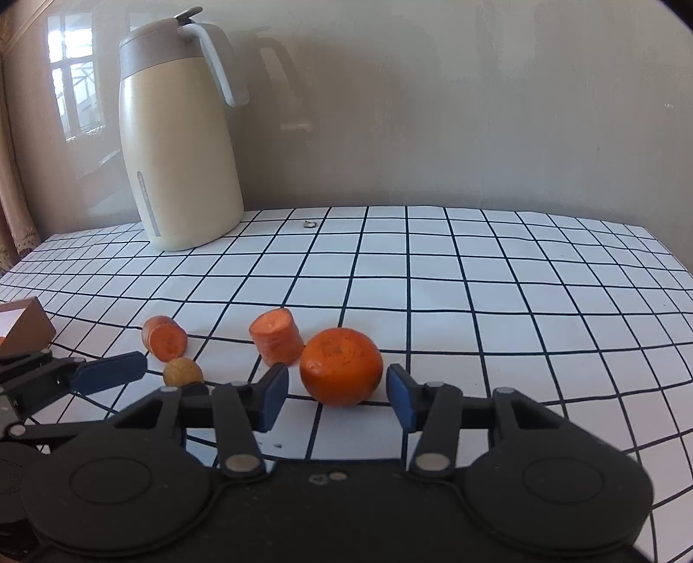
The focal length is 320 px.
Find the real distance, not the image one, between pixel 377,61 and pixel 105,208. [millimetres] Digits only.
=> 533
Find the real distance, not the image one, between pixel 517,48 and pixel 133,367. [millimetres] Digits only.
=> 482
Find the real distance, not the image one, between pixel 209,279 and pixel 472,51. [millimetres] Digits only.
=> 386
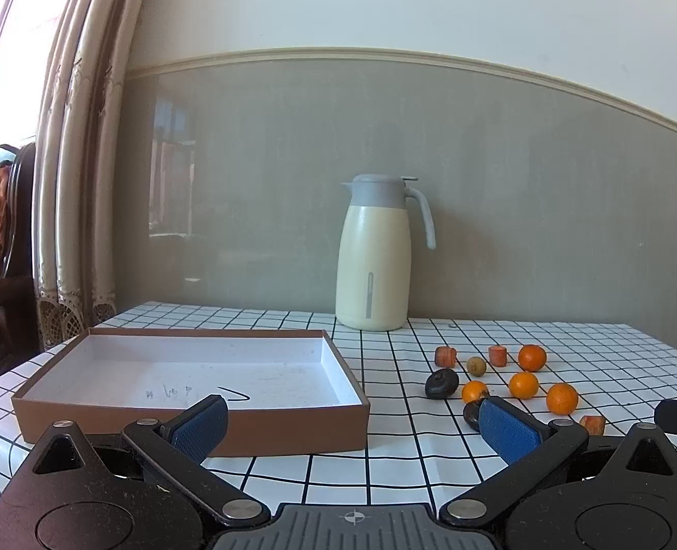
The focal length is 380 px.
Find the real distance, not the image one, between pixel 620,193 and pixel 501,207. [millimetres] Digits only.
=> 343
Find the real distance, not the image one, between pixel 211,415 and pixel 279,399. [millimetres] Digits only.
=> 295
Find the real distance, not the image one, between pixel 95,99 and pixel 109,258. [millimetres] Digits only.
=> 369
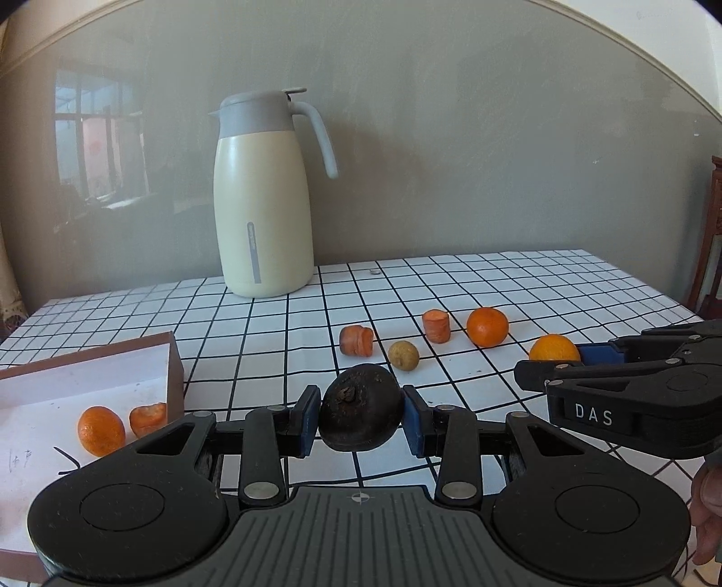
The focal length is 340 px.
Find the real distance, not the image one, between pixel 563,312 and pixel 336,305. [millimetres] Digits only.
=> 295
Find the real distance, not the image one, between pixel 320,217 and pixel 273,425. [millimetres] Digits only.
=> 486
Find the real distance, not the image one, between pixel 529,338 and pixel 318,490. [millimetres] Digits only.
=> 335
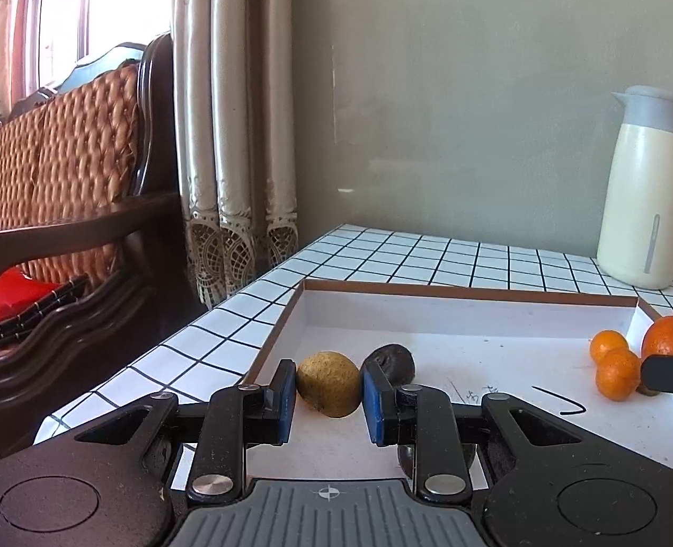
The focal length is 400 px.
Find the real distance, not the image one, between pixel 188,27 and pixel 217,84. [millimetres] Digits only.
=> 131
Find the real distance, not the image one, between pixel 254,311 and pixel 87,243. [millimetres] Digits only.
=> 337
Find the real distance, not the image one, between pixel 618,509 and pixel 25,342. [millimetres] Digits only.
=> 717
